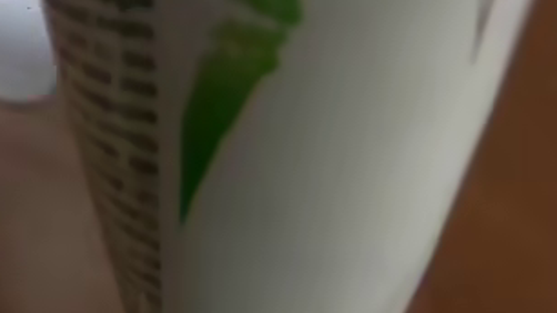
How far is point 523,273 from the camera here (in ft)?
1.350

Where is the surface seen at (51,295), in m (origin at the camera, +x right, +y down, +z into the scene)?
(-0.100, 0.061, 0.256)

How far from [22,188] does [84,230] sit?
0.109 ft

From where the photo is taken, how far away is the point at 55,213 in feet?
0.866

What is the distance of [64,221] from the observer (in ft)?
0.870

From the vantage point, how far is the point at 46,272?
25.6 cm

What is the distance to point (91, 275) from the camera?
0.874ft

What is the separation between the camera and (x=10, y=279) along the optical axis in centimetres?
24.9

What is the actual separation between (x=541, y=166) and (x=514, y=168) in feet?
0.093

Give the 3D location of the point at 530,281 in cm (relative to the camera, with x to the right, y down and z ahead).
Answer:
(17.4, 8.6, 41.4)

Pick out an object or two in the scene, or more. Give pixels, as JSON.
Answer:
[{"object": "white green-striped tube", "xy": [279, 161]}]

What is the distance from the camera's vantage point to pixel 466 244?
391 millimetres

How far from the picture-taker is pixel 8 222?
253mm
